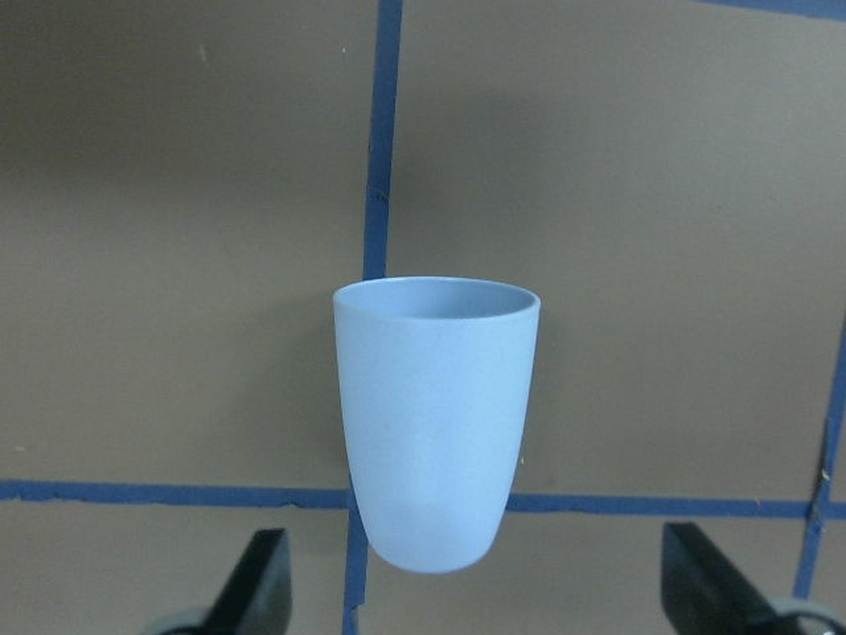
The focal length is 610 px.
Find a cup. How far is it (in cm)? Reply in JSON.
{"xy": [436, 351], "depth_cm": 20.7}
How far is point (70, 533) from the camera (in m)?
0.276
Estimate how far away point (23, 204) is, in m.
0.252
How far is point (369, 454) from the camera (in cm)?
23.2
